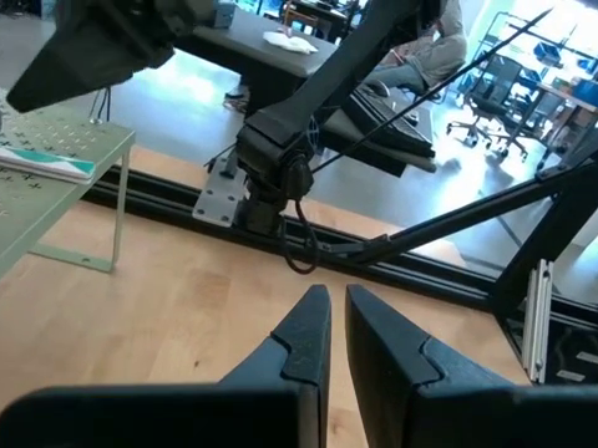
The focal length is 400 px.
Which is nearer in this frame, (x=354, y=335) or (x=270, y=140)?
(x=354, y=335)

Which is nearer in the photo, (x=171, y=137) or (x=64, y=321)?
(x=64, y=321)

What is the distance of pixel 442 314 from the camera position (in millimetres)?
533

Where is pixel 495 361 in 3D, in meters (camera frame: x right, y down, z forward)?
(0.238, 0.167, 0.487)

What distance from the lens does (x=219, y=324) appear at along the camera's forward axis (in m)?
0.40

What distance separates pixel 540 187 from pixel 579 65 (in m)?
4.56

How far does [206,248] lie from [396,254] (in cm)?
24.1

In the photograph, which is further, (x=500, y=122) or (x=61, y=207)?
(x=500, y=122)

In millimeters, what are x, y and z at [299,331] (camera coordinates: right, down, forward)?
(0, 20, 76)

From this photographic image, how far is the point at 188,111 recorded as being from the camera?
3.13m

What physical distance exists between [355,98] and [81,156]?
774 millimetres

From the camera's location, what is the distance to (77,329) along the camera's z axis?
341 mm

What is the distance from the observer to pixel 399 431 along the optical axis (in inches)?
2.54

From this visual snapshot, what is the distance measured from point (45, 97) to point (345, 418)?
1.085 feet

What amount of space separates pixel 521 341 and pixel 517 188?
0.21 meters

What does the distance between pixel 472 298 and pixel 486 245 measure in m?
2.23

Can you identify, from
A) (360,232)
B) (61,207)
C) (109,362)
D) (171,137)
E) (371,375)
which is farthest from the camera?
(171,137)

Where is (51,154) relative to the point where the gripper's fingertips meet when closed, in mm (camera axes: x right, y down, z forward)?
(-175, -67, 158)

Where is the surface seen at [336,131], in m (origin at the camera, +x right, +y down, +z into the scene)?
(0.082, -0.199, 0.872)

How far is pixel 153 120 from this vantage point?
277.9 cm

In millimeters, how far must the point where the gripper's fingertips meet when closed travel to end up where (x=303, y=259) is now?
419

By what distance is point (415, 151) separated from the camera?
0.86 metres

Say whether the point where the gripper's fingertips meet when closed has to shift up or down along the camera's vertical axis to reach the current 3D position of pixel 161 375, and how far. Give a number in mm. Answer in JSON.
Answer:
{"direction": "down", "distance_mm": 106}

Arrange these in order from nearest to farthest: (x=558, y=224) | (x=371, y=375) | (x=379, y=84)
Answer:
1. (x=371, y=375)
2. (x=558, y=224)
3. (x=379, y=84)

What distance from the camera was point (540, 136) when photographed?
4063 millimetres

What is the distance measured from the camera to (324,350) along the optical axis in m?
0.07

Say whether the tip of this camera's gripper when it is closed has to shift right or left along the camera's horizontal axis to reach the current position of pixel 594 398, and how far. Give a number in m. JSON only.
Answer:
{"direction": "right", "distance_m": 0.017}
